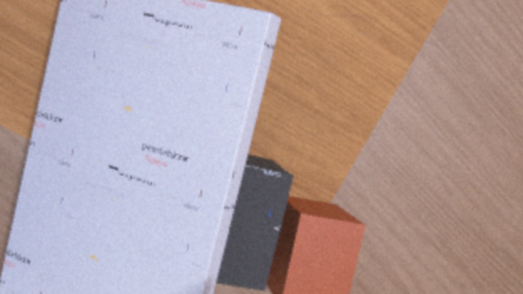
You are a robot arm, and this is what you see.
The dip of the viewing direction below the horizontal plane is 77 deg.
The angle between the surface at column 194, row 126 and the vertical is 55 deg.
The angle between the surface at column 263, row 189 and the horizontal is 0 deg.
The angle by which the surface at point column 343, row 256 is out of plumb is 90 deg.
